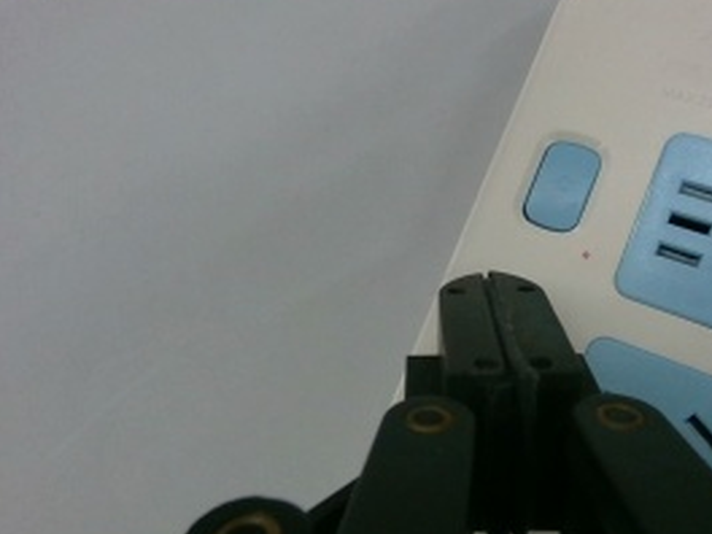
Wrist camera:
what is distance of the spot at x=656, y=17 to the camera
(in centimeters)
11.3
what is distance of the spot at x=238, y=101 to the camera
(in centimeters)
18.6
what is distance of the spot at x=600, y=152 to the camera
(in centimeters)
11.0
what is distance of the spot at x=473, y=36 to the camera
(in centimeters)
16.2
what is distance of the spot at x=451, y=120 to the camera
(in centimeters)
15.8
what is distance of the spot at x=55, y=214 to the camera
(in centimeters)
20.1
